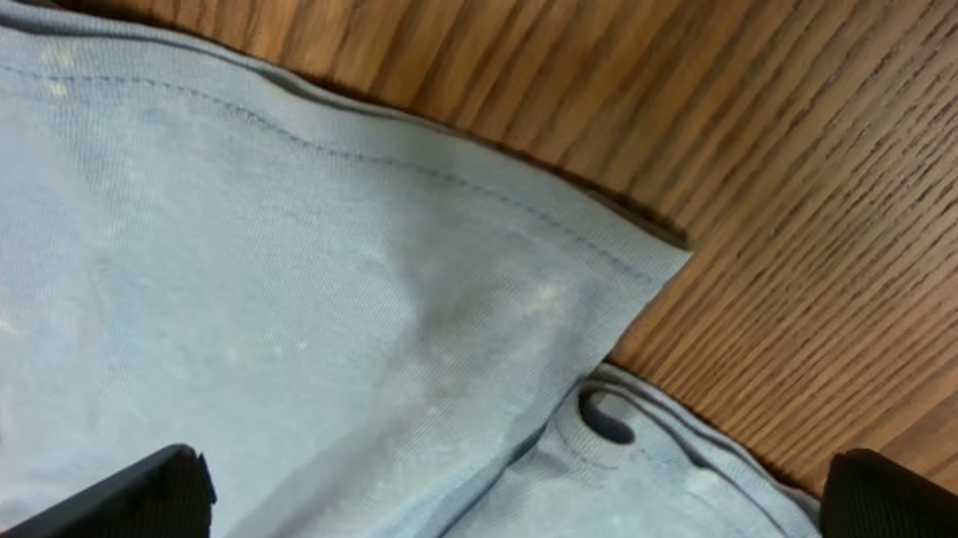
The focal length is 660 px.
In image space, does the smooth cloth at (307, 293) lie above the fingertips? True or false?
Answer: True
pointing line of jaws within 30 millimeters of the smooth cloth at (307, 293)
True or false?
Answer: False
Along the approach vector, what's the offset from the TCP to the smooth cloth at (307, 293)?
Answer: About 70 millimeters
